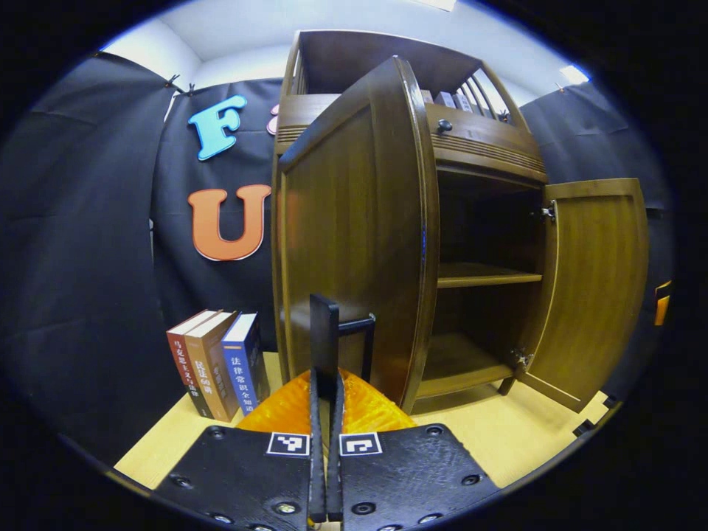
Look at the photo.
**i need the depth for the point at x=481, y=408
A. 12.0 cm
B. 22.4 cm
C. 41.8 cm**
C

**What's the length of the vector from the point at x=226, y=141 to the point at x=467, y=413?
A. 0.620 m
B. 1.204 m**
B

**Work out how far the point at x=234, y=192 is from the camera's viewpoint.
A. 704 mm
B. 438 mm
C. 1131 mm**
A

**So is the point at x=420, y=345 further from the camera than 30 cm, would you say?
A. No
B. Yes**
A

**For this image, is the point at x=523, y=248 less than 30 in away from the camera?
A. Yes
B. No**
A

